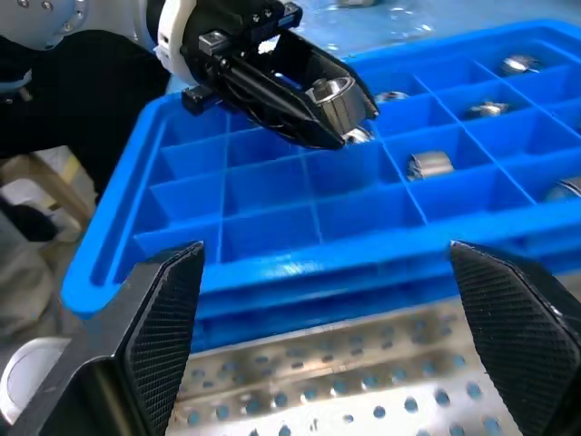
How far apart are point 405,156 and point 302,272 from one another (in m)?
0.14

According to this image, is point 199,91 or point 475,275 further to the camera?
point 199,91

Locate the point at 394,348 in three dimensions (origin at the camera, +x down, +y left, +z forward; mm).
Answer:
(62, -53, 171)

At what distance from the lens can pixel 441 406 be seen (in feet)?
0.52

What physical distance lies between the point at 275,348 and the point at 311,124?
10.0 cm

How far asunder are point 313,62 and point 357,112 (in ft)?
0.16

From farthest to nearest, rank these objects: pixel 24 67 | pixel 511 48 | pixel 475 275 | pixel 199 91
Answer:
pixel 511 48 > pixel 24 67 > pixel 199 91 > pixel 475 275

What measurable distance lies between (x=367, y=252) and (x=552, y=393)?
9.1cm

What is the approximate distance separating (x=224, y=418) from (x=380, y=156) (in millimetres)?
183

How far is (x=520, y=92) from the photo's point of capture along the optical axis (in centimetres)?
26.9

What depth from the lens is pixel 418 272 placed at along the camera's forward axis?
0.519 feet

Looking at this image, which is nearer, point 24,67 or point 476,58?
point 24,67

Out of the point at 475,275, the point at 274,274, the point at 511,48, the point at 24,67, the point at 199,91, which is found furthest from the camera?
the point at 511,48

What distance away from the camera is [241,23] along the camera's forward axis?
16.6 cm

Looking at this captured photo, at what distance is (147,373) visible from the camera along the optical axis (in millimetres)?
63

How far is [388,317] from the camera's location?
15.1 cm

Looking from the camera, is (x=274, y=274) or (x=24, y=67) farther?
(x=24, y=67)

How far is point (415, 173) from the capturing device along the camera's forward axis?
221 mm

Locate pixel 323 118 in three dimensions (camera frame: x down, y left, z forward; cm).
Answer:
(-4.6, -1.7, 15.9)

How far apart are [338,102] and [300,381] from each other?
13.5 cm

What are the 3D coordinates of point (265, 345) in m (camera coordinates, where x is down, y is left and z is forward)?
(0.055, 0.009, 0.154)

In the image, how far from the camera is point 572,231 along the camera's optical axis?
5.89 inches

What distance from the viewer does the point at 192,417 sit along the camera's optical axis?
0.17 meters
